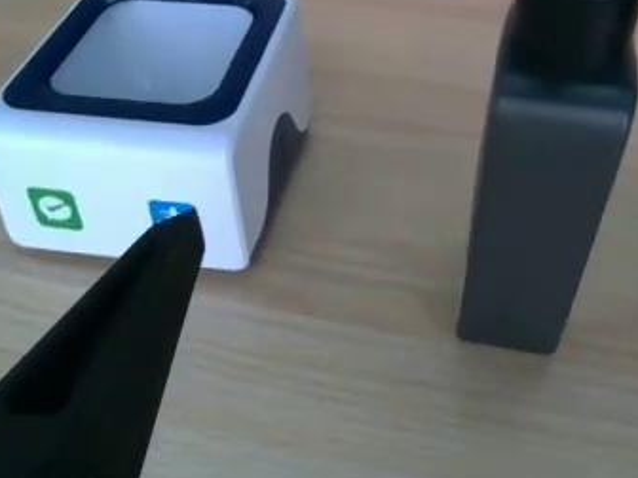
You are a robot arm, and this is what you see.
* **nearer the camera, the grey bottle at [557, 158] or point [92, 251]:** the grey bottle at [557, 158]
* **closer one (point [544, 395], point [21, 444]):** point [21, 444]
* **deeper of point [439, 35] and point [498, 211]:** point [439, 35]
